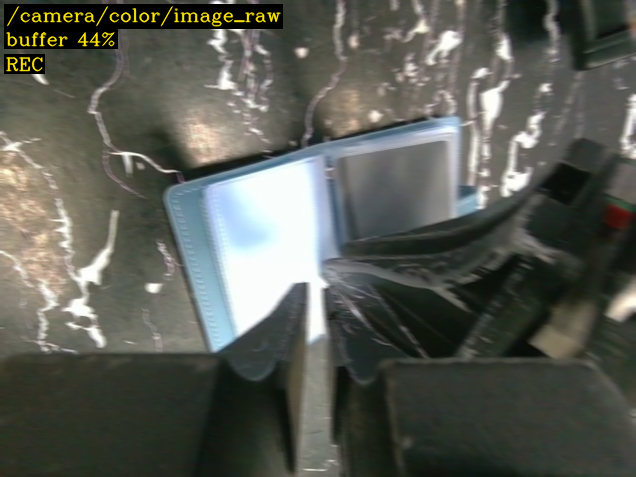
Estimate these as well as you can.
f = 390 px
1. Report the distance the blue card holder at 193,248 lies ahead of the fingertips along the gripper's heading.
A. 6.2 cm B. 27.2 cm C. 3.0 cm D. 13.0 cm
C.
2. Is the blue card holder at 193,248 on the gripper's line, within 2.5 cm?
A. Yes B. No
B.
